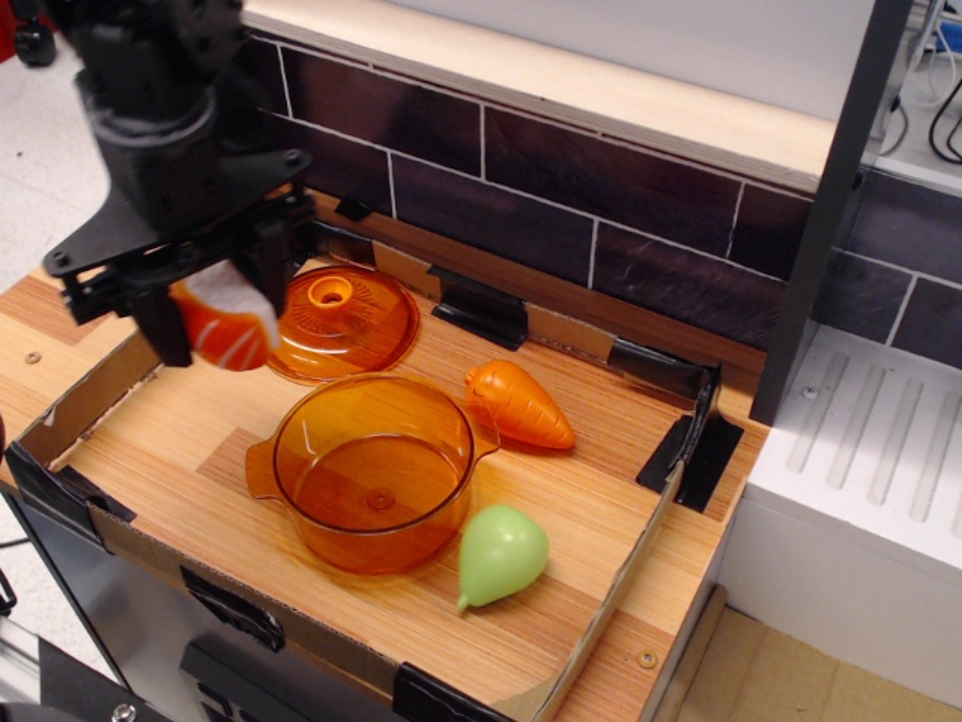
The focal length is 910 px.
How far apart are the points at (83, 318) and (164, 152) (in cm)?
7.3
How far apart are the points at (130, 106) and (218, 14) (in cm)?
3.9
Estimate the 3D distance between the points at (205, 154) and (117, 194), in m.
0.049
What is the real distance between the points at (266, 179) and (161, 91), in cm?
6.8
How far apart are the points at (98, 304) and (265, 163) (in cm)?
8.0
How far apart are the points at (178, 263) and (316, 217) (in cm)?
5.8
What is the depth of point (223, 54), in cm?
29.0
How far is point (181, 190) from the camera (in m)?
0.310
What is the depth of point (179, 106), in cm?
28.4
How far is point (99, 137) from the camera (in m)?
0.287
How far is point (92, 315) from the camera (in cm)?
33.0
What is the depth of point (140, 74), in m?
0.272
